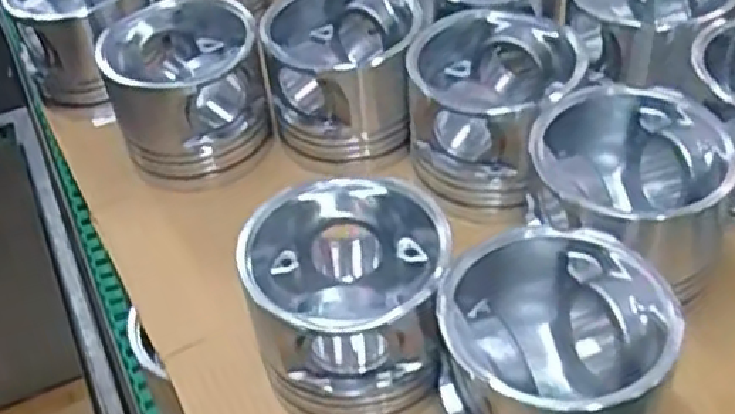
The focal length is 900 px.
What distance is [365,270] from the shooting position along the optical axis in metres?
0.529

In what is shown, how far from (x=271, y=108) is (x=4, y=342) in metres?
0.750

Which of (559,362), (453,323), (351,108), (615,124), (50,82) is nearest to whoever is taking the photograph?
(453,323)

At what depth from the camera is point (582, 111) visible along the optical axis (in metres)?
0.559

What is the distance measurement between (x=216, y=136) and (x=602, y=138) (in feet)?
0.859

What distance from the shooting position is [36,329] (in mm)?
1222

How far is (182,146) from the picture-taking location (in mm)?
629

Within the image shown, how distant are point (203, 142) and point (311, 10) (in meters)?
0.133

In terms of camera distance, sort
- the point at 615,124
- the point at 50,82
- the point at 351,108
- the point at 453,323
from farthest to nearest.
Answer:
1. the point at 50,82
2. the point at 351,108
3. the point at 615,124
4. the point at 453,323

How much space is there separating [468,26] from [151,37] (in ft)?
0.763

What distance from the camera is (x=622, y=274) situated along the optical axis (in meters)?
0.455

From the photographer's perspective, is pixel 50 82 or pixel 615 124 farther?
pixel 50 82

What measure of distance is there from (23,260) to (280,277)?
2.400ft

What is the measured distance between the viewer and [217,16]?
0.682 m

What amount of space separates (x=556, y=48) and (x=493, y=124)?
0.099 m

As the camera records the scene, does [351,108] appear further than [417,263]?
Yes

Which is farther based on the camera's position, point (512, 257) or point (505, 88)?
point (505, 88)

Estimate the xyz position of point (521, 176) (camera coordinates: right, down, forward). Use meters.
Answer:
(0.100, -0.020, 0.593)

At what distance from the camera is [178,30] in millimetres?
675

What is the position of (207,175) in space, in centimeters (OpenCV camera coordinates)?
(-11.7, -2.3, 65.1)

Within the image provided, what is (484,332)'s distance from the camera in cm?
43.5

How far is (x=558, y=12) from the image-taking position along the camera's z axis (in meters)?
0.664

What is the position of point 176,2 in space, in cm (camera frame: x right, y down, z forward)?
(-14.4, -15.4, 67.1)
